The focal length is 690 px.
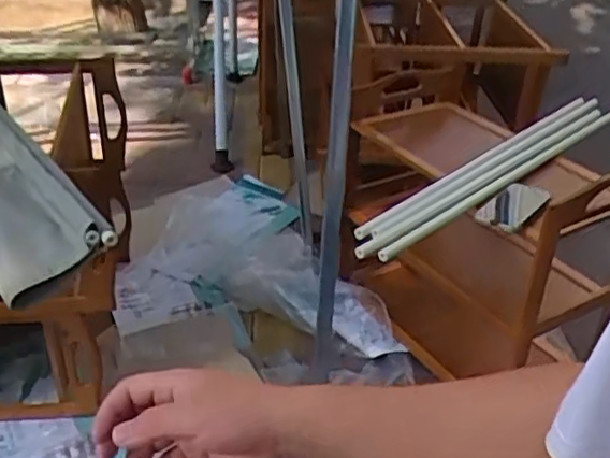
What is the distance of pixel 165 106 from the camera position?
91.17 inches

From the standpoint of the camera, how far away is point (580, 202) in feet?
3.352

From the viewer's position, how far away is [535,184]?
122.8cm

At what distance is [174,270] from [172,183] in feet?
1.977

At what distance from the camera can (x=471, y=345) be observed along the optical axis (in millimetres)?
1463

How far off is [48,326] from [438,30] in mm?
1218

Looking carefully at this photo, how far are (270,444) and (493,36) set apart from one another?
1.799 m

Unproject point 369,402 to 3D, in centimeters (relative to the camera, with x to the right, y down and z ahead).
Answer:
(4.7, 12.6, 50.3)

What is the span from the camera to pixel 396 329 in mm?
1426

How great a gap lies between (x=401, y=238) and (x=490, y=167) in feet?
0.880

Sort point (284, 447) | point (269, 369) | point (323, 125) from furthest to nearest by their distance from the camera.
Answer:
point (323, 125) > point (269, 369) > point (284, 447)

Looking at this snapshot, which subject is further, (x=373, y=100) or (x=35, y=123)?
(x=35, y=123)

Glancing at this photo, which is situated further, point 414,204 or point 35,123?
point 35,123

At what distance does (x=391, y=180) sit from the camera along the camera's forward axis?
1.547 meters

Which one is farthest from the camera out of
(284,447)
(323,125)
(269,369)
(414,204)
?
(323,125)

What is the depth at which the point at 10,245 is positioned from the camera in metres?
0.835

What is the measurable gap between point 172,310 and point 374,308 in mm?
477

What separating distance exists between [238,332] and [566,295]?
66.0cm

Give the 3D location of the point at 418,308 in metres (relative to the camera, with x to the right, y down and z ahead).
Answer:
(0.232, 0.162, 1.428)

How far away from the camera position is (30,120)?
255.3cm

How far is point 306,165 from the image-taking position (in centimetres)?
191.5

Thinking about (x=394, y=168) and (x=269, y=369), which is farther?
(x=394, y=168)

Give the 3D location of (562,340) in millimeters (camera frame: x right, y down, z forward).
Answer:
(511, 221, 1387)
